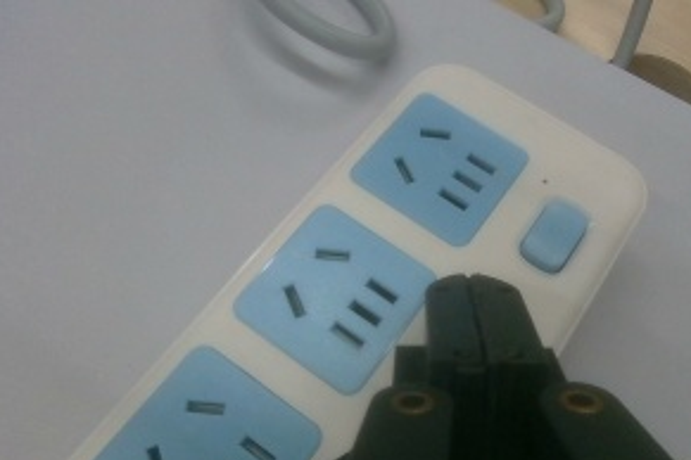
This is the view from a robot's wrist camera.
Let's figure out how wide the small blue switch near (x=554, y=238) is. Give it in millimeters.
11 mm

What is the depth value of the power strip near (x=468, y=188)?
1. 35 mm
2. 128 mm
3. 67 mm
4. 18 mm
2

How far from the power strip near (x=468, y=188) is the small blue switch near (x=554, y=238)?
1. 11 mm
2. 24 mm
2

